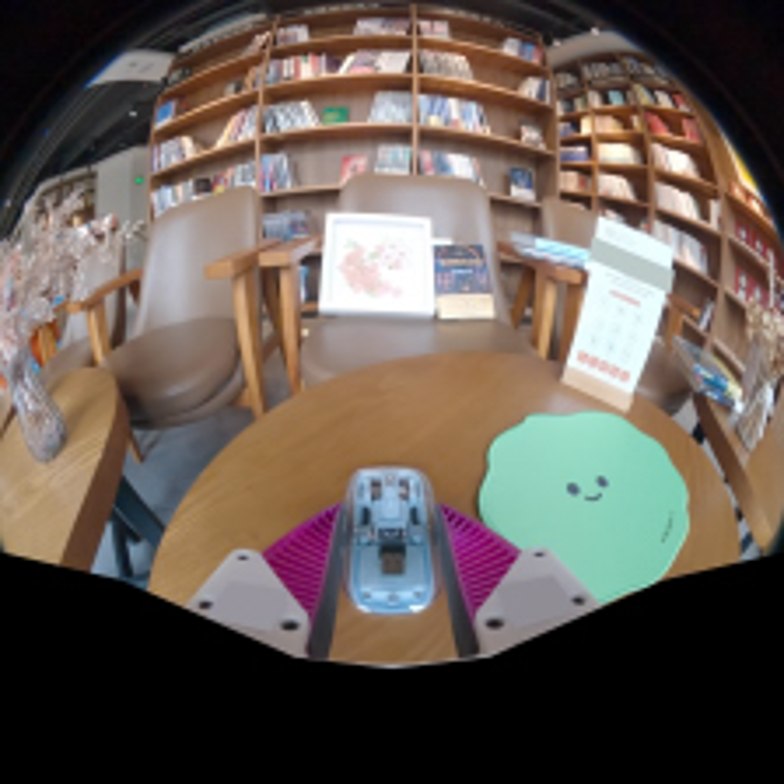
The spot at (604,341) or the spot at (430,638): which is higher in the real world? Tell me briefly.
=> Of the spot at (604,341) and the spot at (430,638), the spot at (604,341) is higher.
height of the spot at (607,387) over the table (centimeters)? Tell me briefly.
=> The spot at (607,387) is 1.6 cm above the table.
